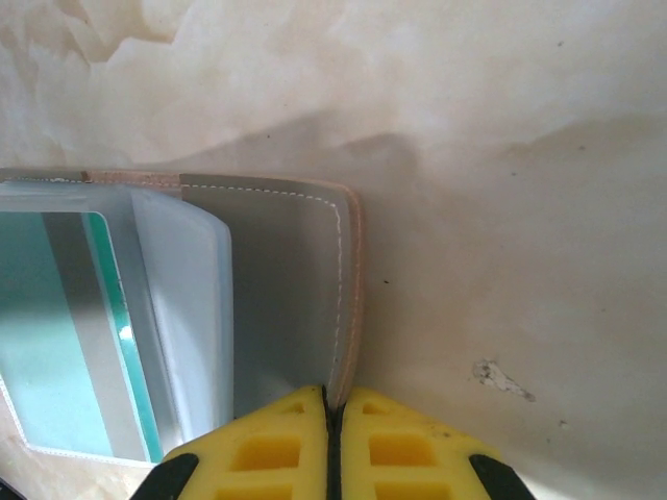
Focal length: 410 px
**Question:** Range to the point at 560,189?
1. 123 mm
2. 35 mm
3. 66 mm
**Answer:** 3. 66 mm

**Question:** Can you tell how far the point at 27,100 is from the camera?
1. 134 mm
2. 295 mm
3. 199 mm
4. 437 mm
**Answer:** 1. 134 mm

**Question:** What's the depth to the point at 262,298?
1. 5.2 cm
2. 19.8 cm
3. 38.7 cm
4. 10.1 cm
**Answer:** 4. 10.1 cm

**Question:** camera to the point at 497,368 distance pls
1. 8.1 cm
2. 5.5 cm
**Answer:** 1. 8.1 cm

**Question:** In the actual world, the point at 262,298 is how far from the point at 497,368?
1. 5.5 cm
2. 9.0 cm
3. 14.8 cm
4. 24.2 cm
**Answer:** 1. 5.5 cm

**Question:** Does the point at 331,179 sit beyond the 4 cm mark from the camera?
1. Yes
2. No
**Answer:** 1. Yes

